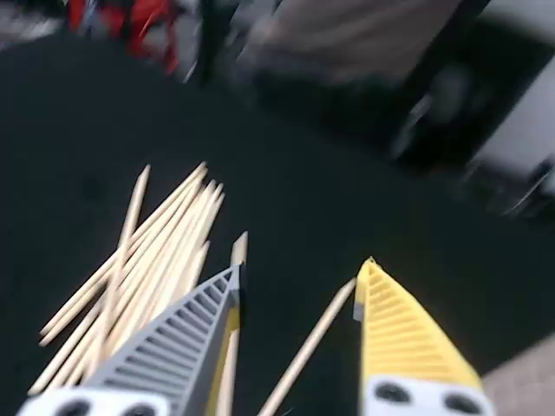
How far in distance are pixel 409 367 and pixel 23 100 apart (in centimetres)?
43.3

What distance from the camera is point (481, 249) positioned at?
402 millimetres

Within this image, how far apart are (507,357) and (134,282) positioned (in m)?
0.303

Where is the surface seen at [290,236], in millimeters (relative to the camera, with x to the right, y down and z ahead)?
(21, 30, 355)

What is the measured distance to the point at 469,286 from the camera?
36.4 centimetres

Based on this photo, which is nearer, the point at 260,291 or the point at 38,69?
the point at 260,291

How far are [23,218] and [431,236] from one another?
365 mm

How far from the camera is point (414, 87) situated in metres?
0.608

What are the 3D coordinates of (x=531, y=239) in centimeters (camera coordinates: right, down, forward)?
(28.5, 4.0, 42.9)

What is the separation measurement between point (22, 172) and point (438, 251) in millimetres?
384

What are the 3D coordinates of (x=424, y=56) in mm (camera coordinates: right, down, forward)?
(225, -210, 570)

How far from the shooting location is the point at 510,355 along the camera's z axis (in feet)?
1.063

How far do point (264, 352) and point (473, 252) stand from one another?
244mm

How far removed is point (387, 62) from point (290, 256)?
0.397 meters

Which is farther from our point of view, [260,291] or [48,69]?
[48,69]

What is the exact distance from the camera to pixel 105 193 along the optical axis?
0.340 m

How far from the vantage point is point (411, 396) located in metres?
0.073

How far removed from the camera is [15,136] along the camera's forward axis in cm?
35.8

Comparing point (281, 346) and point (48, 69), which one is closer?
point (281, 346)

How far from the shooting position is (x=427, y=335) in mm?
93

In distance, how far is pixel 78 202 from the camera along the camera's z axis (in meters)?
0.327
